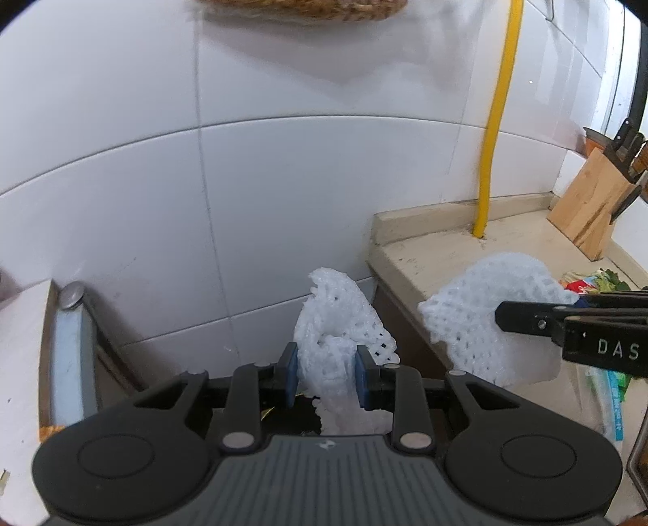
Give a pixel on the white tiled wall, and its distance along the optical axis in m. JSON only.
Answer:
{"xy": [283, 182], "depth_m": 0.297}

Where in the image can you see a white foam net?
(338, 323)

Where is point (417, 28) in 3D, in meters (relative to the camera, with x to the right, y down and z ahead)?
(0.096, -0.267, 0.227)

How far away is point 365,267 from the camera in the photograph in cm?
44.8

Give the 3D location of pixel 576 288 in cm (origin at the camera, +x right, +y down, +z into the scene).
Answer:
(35.5, 1.3, 32.2)

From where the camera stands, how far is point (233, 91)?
0.690 feet

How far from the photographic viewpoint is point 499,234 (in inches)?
18.63

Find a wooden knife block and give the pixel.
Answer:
[591, 202]

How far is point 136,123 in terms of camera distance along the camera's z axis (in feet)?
0.609

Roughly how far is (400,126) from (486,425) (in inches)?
13.01

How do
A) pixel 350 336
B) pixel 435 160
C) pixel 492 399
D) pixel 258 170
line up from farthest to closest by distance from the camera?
pixel 435 160 → pixel 258 170 → pixel 350 336 → pixel 492 399

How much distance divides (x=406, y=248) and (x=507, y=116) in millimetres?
285

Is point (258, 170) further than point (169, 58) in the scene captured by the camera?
Yes

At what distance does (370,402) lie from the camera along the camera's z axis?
0.326ft

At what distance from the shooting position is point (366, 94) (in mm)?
266

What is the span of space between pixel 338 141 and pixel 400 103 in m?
0.088

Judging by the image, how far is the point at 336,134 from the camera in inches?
11.24

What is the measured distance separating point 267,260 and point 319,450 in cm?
30.9

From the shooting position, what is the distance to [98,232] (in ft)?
0.738

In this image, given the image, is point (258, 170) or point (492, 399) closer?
point (492, 399)
